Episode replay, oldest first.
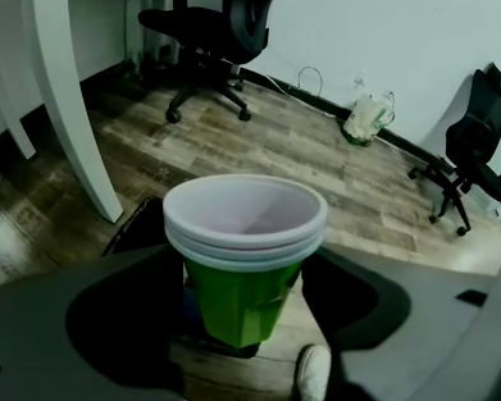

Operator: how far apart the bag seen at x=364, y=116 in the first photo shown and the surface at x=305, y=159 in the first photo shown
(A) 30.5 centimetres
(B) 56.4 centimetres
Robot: B
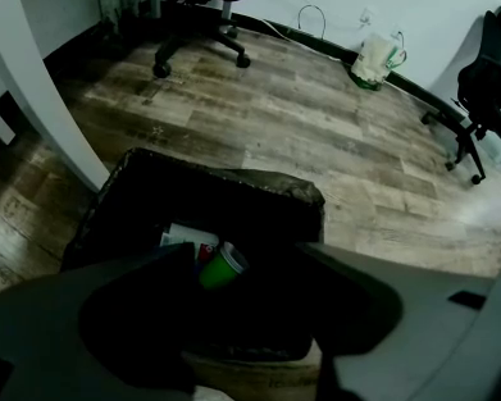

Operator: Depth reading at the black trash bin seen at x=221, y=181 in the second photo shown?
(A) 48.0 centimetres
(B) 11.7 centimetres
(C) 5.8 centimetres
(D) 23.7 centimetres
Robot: D
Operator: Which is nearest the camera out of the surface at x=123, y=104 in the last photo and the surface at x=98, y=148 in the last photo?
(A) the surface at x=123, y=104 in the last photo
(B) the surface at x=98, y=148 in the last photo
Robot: B
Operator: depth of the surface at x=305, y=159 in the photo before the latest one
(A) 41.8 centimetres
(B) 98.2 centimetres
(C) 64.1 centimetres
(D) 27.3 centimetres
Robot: B
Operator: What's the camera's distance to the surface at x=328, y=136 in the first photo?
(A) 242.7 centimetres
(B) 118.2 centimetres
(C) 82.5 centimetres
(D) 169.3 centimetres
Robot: B
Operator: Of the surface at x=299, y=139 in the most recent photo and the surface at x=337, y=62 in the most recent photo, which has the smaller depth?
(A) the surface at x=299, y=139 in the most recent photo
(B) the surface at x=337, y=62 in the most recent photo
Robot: A
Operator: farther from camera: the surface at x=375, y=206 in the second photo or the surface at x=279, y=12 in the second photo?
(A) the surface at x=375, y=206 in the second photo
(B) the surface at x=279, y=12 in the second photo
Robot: B
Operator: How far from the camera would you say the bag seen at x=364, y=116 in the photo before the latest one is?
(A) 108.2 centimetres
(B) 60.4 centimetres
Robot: A
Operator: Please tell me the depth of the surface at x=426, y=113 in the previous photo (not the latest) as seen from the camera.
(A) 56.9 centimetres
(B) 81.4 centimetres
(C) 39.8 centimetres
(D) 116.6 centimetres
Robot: D
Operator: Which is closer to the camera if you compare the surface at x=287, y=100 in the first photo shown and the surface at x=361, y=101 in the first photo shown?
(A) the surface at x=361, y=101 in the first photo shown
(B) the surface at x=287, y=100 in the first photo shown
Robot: A
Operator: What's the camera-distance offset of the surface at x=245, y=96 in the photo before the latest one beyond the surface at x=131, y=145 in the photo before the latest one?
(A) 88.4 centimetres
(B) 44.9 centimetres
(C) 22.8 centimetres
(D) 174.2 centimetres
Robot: B
